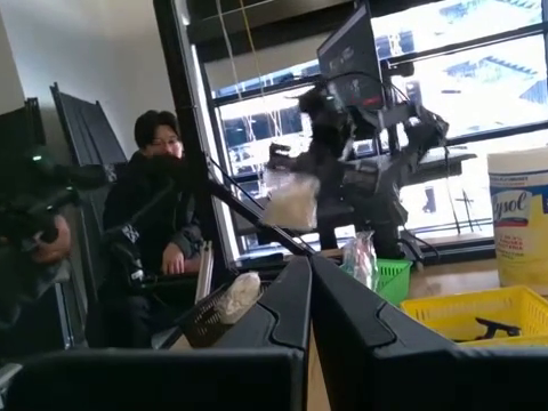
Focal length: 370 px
(1) how far is the point at column 230, row 19 from the point at column 0, row 142 in real life
Answer in metres. Digits only.
Solution: 2.11
(2) How far do you reckon the point at column 242, row 307 is from the point at column 75, row 69? Answer in metres. Digits only.
Solution: 3.06
(3) Assess if the point at column 75, row 69 is at a larger distance from the camera than the point at column 0, row 142. Reply YES or NO.
Solution: YES.
(4) Looking at this photo, what's the depth of the point at column 256, row 282? Answer in metres. Digits only.
Solution: 0.57
(5) At what distance from the camera does the point at column 230, row 19 appear? Answer in metres. Digits only.
Solution: 3.38
(6) Compute the depth of the point at column 242, row 307 in camera coordinates. Answer in metres. Digits only.
Solution: 0.55
(7) Which is nearer to the camera, would you say: the point at column 176, row 91 or the point at column 404, row 47?
Solution: point at column 176, row 91
